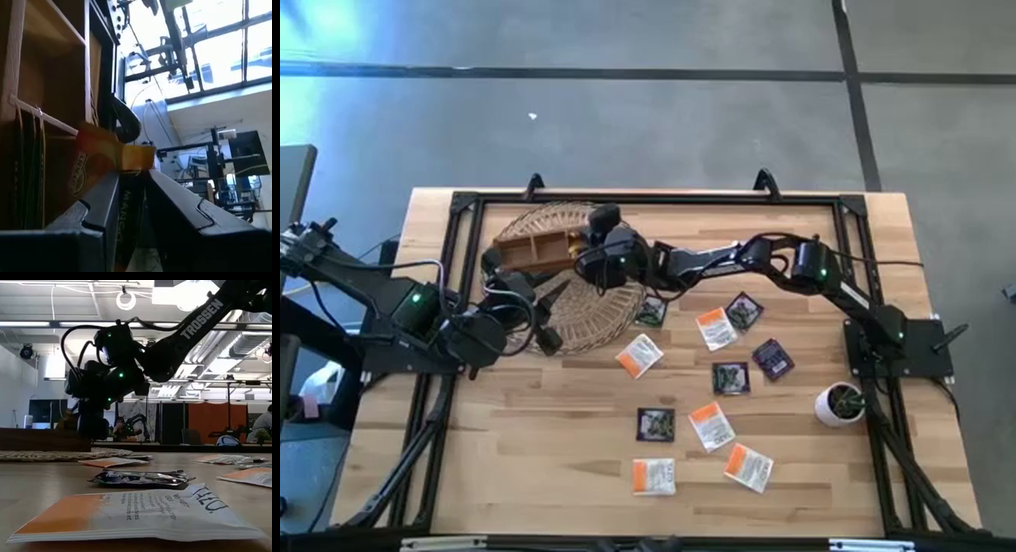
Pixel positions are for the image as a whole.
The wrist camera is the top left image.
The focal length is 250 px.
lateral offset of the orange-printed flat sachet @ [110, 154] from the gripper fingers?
left: 1.2 cm
